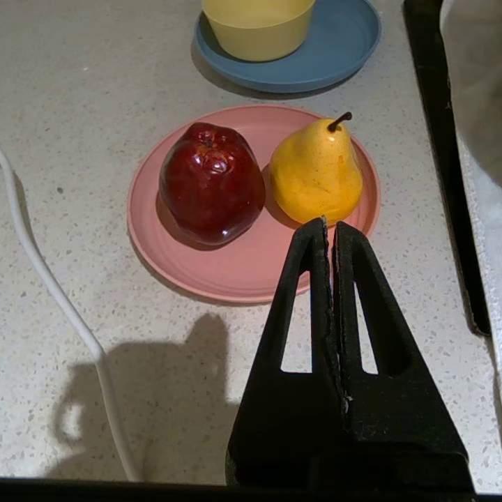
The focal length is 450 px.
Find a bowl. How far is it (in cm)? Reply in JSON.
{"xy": [259, 26], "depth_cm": 42.0}
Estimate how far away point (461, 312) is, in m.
0.314
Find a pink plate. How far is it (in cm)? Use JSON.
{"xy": [231, 272], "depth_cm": 33.6}
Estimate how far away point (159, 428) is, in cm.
28.3
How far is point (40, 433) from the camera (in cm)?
28.3
